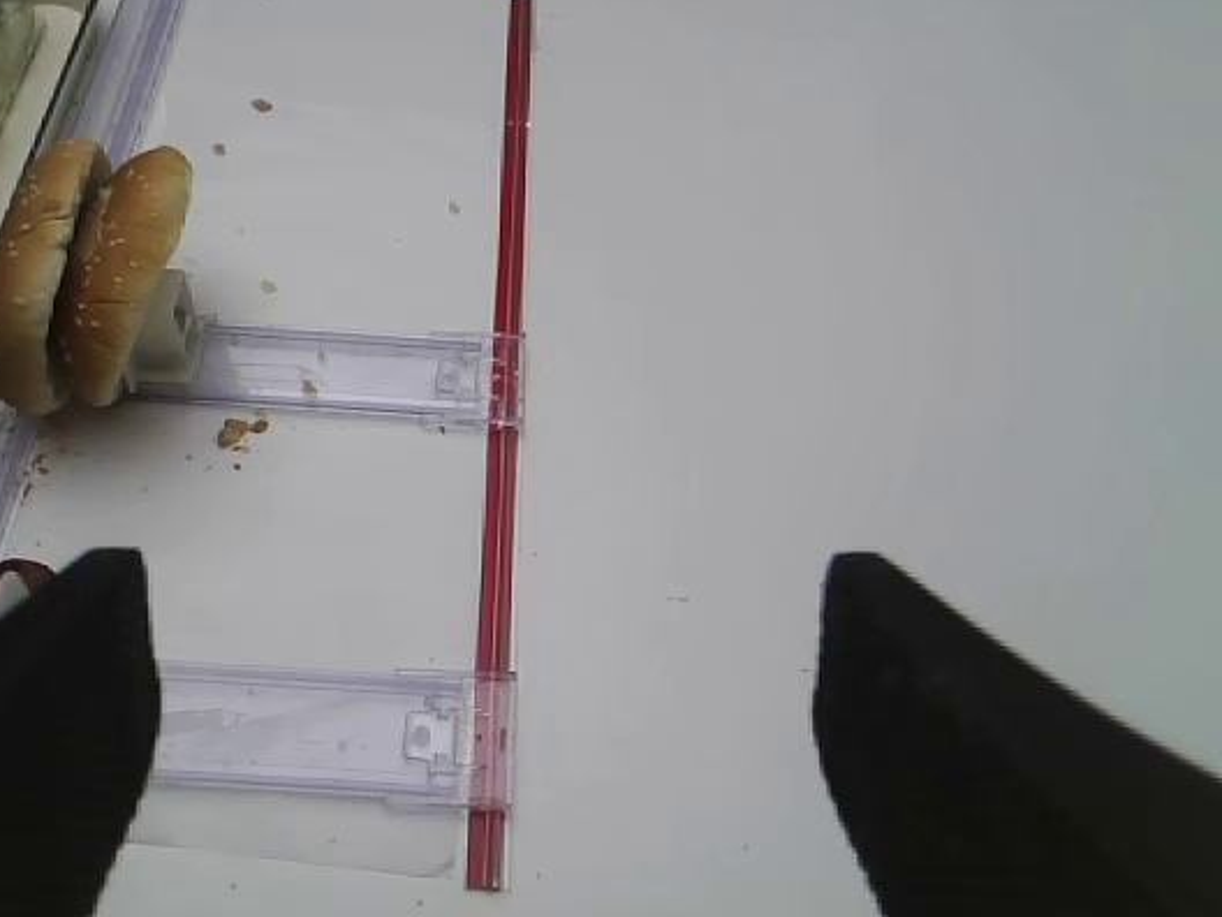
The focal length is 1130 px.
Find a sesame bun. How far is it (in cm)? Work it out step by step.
Location: (26, 373)
Opposite edges: (13, 406), (62, 142)
Size in the image = sqrt((62 - 13)^2 + (406 - 142)^2) = 269 px
Physical size: about 8.3 cm
Depth = focal length * physical size / size in the image = 1130 * 8.3 / 269 = 34.9 cm
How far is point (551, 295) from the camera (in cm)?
43.8
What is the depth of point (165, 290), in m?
0.370
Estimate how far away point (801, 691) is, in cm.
35.0
